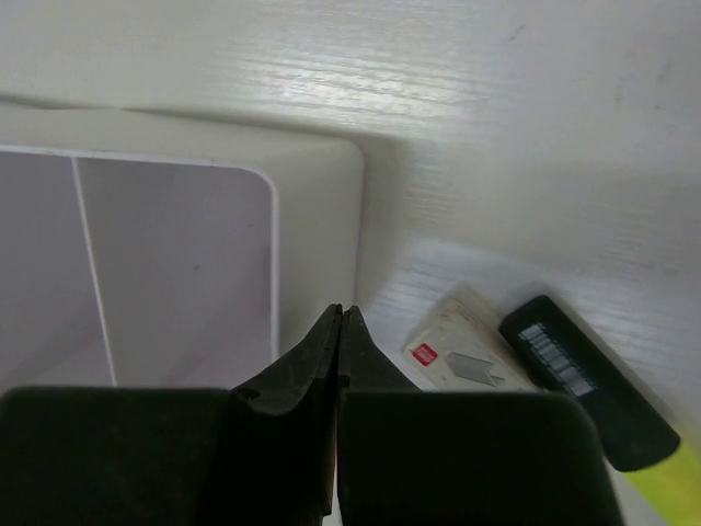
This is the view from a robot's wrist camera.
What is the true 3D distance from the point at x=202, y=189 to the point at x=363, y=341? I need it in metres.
0.121 metres.

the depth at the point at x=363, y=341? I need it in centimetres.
10.8 centimetres.

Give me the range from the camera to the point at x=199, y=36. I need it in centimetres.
18.6 centimetres.

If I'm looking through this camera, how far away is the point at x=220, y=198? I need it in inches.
7.8 inches.

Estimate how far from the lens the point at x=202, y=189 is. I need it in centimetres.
19.1 centimetres.

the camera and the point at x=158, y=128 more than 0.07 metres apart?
Yes.

